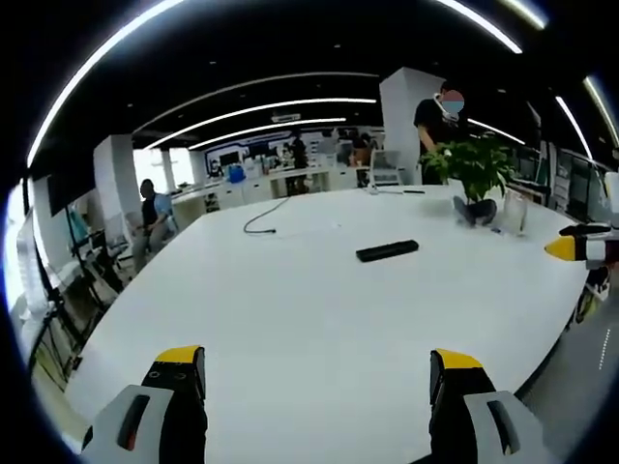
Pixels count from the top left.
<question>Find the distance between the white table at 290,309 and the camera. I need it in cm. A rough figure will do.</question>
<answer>Somewhere near 31 centimetres.</answer>
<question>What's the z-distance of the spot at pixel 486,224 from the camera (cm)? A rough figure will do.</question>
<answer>Depth: 53 centimetres.</answer>
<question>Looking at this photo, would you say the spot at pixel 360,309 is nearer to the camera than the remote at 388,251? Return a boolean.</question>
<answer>true</answer>
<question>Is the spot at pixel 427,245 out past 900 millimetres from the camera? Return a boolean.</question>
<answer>false</answer>
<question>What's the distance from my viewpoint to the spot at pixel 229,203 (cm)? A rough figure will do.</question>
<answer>Its depth is about 241 centimetres.</answer>
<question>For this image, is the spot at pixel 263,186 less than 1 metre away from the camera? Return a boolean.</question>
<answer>false</answer>
